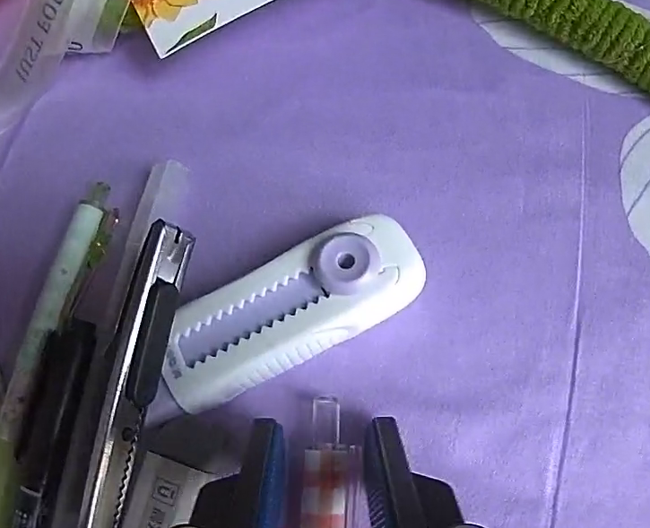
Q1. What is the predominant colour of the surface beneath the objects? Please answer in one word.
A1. Purple

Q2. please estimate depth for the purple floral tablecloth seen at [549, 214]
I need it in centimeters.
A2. 14.4 cm.

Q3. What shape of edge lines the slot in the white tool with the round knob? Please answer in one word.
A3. Serrated

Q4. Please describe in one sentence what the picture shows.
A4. A black two-jawed gripper is positioned around a clear-tipped object with red and white colouring, near a white cutter with a round knob, a metallic utility knife and several pens.

